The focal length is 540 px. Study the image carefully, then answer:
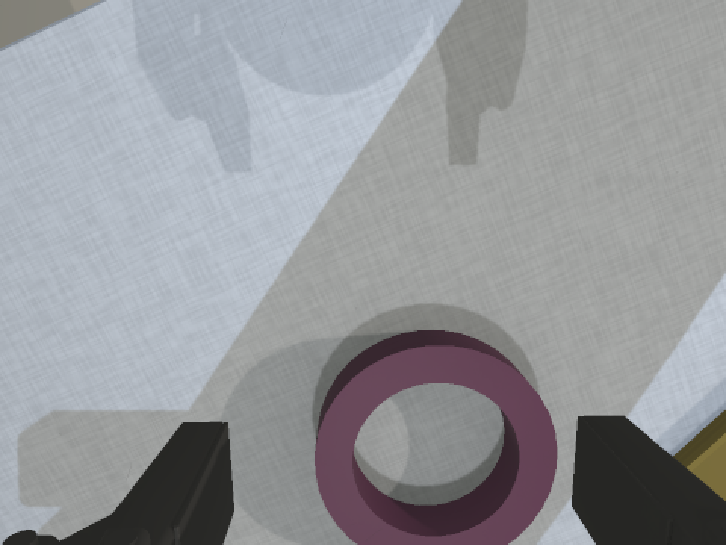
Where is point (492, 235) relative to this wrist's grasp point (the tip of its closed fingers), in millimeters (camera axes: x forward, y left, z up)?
(127, -51, 61)

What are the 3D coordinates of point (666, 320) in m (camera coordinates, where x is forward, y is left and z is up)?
(0.262, -0.145, -0.023)

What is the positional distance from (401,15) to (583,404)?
202 millimetres

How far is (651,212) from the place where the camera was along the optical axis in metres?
0.252

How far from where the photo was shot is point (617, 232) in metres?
0.253

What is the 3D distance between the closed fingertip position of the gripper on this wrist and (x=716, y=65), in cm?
23.1

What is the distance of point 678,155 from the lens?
24.8 centimetres

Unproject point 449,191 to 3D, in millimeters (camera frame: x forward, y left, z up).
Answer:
(247, -40, 37)

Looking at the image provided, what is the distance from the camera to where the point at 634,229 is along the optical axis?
0.253 m

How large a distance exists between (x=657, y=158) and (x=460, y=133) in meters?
0.090

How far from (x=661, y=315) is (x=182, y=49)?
25.2 centimetres

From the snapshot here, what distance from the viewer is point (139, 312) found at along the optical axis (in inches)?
9.94

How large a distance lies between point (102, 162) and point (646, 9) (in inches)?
9.77

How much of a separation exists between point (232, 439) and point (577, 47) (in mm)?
242

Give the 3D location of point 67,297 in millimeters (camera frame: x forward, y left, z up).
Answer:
(250, 139, -12)

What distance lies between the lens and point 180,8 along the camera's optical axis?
0.751 feet

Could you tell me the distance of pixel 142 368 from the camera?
257mm

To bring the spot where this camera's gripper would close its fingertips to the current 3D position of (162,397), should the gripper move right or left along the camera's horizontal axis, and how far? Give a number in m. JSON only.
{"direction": "left", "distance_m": 0.107}

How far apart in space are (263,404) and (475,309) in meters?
0.113

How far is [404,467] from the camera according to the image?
27.2 centimetres

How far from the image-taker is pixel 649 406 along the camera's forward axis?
27.0 centimetres
